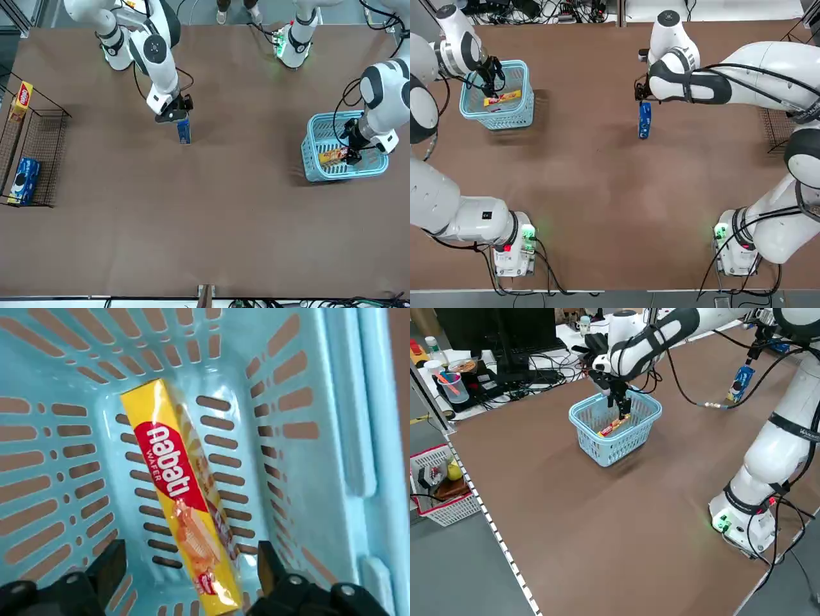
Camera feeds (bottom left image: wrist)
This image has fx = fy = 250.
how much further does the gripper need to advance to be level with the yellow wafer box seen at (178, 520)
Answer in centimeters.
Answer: about 4.2 cm
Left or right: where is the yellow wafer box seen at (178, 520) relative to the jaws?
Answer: left
